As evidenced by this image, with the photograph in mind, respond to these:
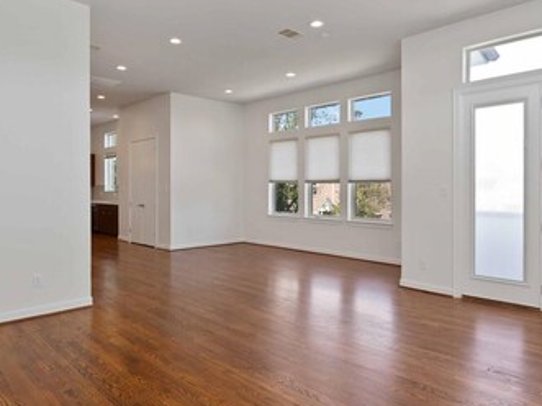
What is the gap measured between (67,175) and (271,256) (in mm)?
4224

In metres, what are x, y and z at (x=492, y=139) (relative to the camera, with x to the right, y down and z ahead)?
(2.40, -0.69, 4.58)

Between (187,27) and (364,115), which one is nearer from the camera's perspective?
(187,27)

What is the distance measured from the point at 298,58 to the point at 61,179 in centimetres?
374

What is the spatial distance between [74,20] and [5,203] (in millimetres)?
1958

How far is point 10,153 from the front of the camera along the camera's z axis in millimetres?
3791

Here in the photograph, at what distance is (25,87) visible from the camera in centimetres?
388

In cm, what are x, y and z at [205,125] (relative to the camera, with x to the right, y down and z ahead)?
(-140, -165, 875)

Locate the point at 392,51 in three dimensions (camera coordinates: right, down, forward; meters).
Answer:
(1.70, -2.14, 5.88)

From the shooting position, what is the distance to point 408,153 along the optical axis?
5.21m

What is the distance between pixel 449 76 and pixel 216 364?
4.04 metres

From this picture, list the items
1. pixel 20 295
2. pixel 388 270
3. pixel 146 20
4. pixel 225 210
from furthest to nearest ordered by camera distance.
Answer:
pixel 225 210
pixel 388 270
pixel 146 20
pixel 20 295

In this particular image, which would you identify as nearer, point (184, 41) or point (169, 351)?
point (169, 351)

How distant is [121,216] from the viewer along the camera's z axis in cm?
969

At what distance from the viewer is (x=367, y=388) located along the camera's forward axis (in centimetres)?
261

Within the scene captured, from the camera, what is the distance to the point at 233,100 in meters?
9.14

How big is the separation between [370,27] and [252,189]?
16.2 ft

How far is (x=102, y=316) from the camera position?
13.2ft

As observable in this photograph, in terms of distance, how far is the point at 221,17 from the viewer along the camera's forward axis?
4629 mm

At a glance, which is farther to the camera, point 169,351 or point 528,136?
point 528,136

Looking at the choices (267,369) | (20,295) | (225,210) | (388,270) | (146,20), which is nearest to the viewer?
(267,369)

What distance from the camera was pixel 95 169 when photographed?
37.8 ft

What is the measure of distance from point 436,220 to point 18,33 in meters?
4.81
